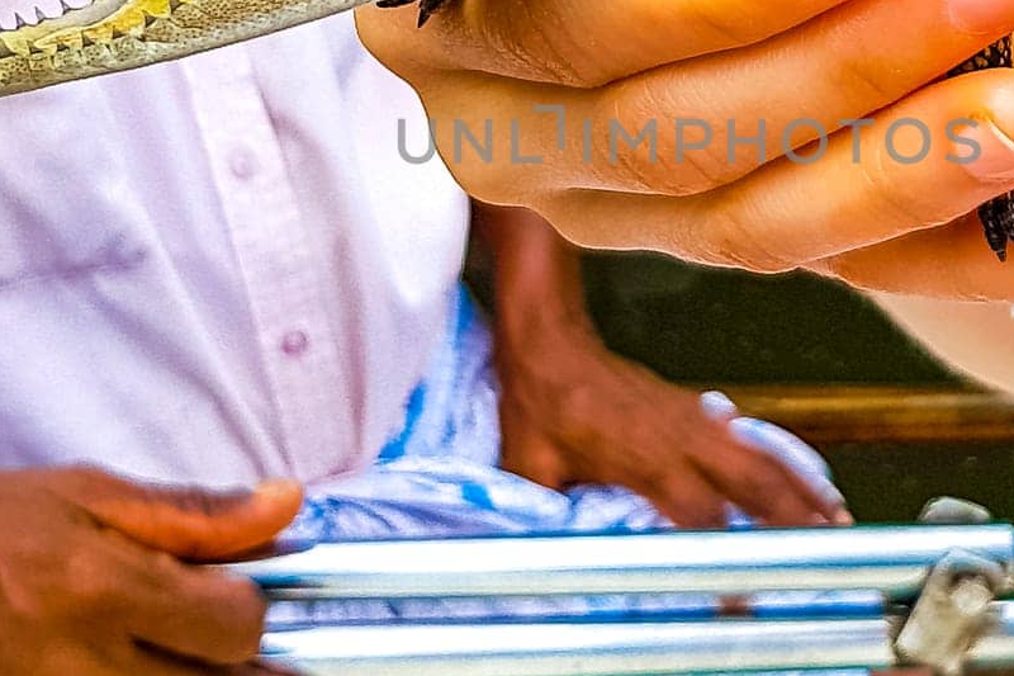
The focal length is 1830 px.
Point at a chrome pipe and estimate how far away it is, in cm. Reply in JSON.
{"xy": [677, 643], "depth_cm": 39.3}
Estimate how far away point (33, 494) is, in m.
0.365
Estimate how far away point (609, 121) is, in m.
0.269
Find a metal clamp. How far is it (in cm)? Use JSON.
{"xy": [953, 599], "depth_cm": 37.8}
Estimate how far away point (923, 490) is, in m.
0.448
